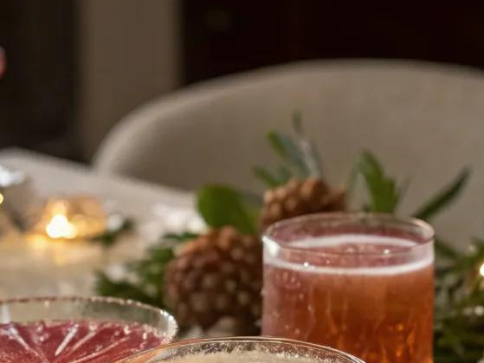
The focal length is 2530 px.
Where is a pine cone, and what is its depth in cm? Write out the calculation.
Pixel: (217, 281)
Edge pixels: (186, 327), (248, 235)
Size in pixels = √((248 − 186)² + (327 − 235)²) = 111 px
Actual size ≈ 4.9 cm
Depth = focal length × actual size / size in pixels = 2530 × 4.9 / 111 = 111.7 cm
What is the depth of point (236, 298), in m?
1.116
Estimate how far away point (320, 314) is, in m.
0.980
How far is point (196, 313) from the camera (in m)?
1.121
